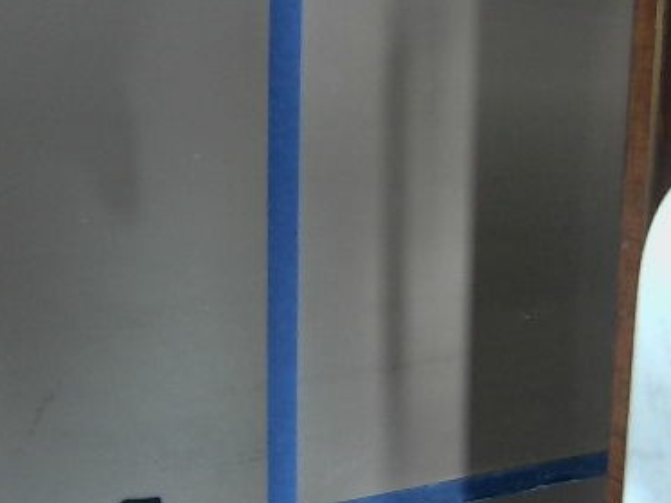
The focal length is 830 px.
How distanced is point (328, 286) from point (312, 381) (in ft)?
0.103

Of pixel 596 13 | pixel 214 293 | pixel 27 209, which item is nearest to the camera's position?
pixel 27 209

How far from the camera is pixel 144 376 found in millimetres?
246

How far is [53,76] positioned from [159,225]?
50mm

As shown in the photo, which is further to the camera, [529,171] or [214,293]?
[529,171]

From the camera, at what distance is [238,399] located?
0.851 ft

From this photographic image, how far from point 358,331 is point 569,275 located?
3.30 inches

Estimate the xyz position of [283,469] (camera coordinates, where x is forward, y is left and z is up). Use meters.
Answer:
(0.271, 0.017, -0.070)

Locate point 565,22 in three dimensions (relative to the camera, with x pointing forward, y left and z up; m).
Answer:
(0.279, -0.078, 0.078)

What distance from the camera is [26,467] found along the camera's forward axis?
0.782 ft

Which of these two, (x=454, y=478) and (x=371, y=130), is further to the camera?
(x=454, y=478)

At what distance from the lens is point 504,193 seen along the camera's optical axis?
0.927 feet

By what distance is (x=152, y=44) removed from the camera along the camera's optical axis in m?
0.228

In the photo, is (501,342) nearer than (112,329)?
No

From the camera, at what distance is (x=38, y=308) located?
23.1 cm

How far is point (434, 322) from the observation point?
28.2cm

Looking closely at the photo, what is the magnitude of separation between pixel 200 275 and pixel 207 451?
56 mm

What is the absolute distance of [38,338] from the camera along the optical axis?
0.232 meters

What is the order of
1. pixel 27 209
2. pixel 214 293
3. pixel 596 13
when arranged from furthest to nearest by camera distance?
pixel 596 13 > pixel 214 293 > pixel 27 209

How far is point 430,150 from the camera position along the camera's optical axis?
268 millimetres

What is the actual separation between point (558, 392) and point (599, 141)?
0.306ft

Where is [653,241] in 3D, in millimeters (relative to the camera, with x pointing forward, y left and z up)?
(133, -51, 2)

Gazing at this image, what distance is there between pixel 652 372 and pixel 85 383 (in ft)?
0.536
